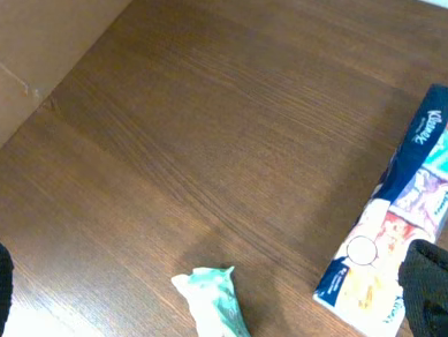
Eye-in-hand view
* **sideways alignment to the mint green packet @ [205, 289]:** Left: 15 mm
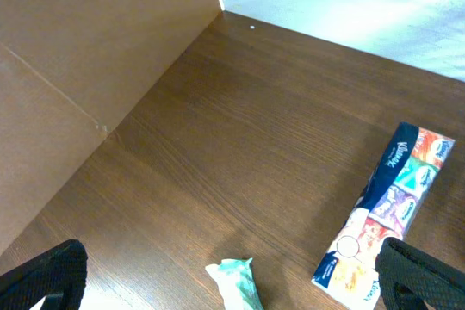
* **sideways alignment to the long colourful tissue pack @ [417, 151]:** Right: 241 mm
